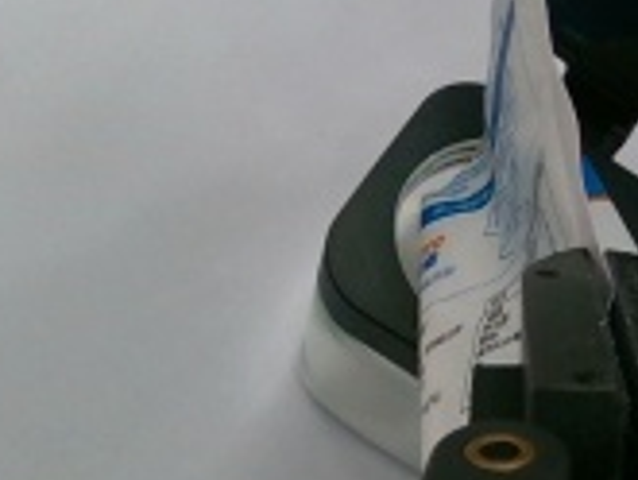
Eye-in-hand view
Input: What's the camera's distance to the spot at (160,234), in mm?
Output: Around 272 mm
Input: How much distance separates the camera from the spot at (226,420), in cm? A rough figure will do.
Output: Around 25 cm
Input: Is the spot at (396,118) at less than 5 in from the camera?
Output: No
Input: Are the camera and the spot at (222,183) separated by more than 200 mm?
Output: Yes
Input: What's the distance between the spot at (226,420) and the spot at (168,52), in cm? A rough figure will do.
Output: Around 13 cm
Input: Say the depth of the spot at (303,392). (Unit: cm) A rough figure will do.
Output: Around 25 cm
